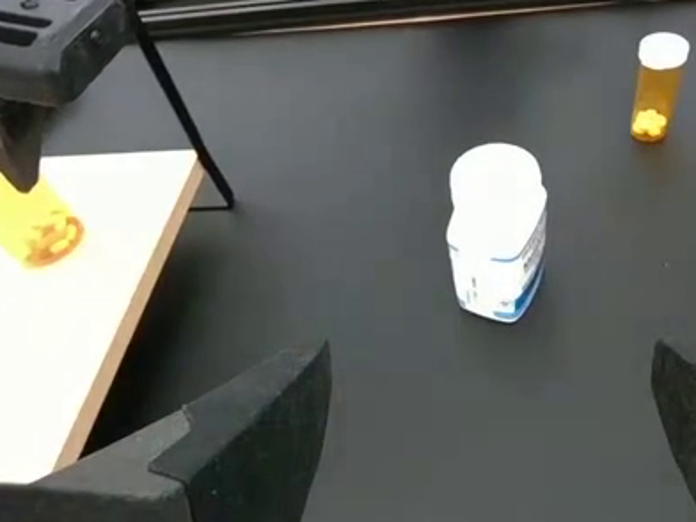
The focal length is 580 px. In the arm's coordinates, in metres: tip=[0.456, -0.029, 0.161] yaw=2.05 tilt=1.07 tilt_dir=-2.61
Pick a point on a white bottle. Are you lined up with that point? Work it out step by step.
White bottle: at (498, 229)
Going straight down, the gripper lands: below the image
Error right in the image ≈ 0.008 m
Error up in the image ≈ 0.126 m
Image right, in the arm's axes = (cos(yaw), sin(yaw)) = (cos(2.05), sin(2.05)) = (-0.461, 0.887)
Image up, in the arm's axes = (-sin(yaw), cos(yaw)) = (-0.887, -0.461)
Move = error right * image right + error up * image up = 0.008 * (-0.461, 0.887) + 0.126 * (-0.887, -0.461) = (-0.115, -0.051) m
Goal = tip + move = (0.456, -0.029) + (-0.115, -0.051) = (0.341, -0.080) m
Length of the move = sqrt((-0.115)^2 + (-0.051)^2) = 0.126 m
Lined up (within 0.02 m)? 0.126 >= 0.02, so no
